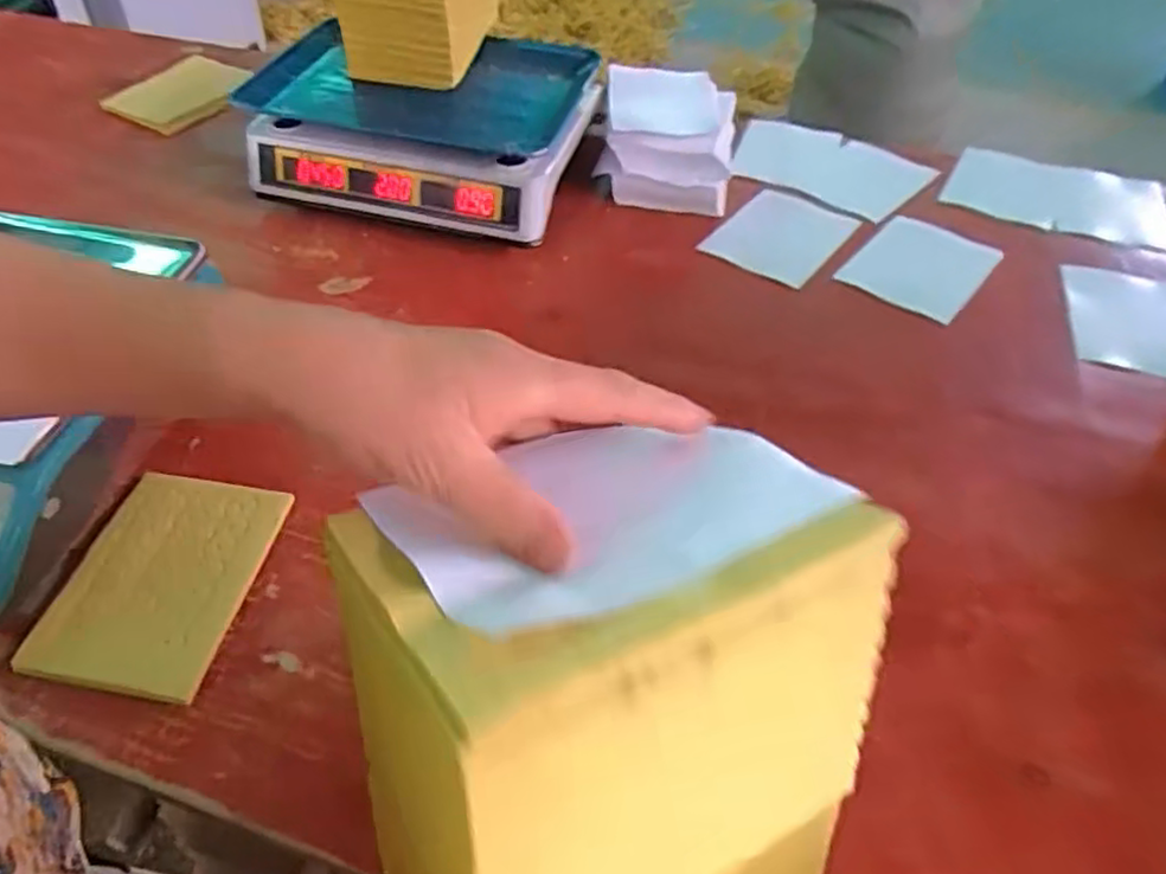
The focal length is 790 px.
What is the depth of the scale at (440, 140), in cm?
88.1
